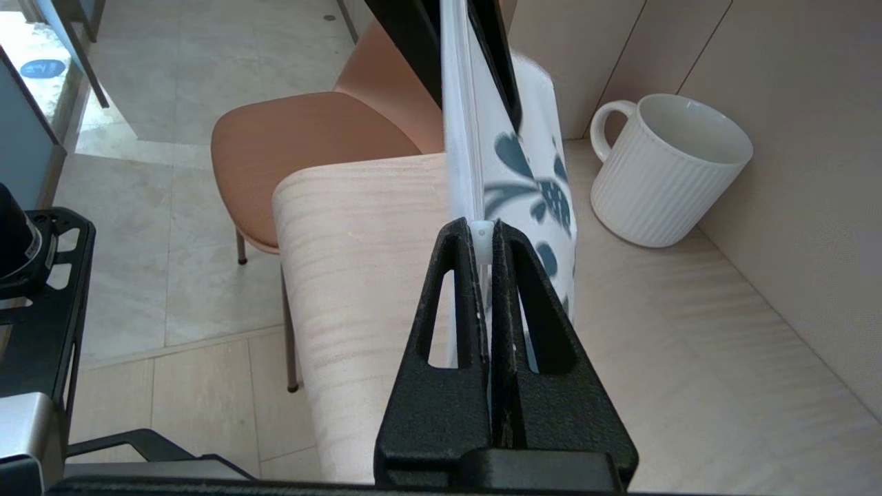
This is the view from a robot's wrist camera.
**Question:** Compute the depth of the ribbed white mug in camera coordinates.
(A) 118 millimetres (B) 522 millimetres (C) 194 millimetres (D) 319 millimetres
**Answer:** (D) 319 millimetres

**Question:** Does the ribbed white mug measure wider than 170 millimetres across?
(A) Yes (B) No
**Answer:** (B) No

